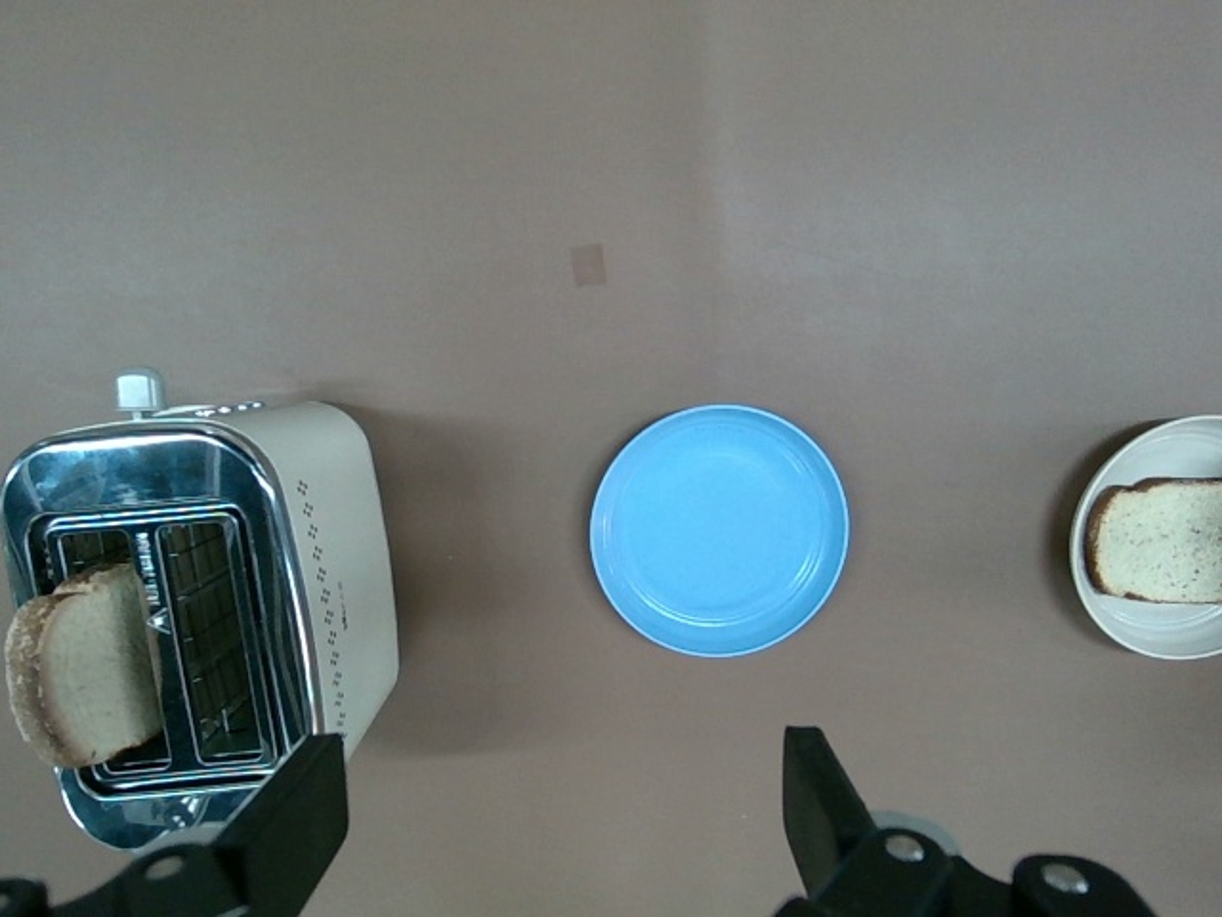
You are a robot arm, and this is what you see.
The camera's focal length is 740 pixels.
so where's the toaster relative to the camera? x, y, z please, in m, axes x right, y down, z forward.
(-0.200, 0.022, 0.393)

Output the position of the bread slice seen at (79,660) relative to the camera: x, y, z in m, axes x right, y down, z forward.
(-0.279, 0.100, 0.380)

